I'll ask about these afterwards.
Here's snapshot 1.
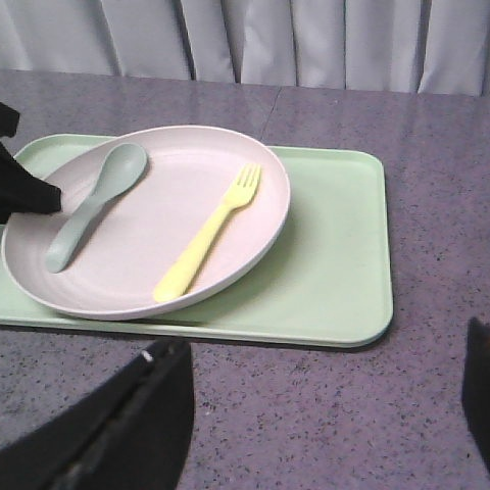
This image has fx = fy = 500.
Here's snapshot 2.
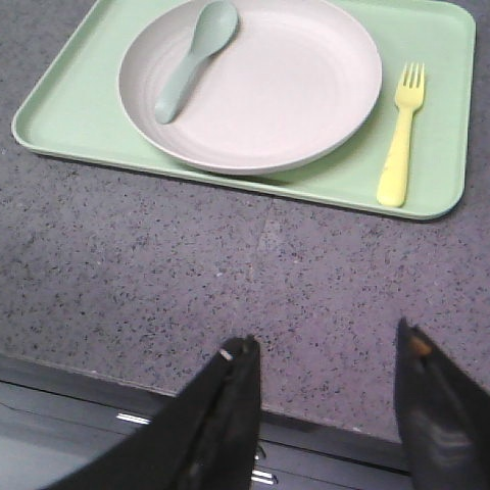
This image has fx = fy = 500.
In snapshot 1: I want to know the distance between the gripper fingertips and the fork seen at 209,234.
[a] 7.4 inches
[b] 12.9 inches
b
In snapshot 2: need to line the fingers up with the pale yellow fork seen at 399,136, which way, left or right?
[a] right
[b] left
a
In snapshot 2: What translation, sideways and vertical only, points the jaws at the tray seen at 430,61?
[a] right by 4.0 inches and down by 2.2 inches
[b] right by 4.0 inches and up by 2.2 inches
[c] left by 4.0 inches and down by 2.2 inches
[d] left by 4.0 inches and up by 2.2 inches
b
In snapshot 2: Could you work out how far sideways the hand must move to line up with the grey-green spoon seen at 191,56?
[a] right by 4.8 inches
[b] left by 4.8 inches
b
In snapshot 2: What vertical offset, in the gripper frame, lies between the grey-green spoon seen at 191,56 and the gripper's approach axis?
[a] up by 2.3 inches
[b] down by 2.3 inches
a
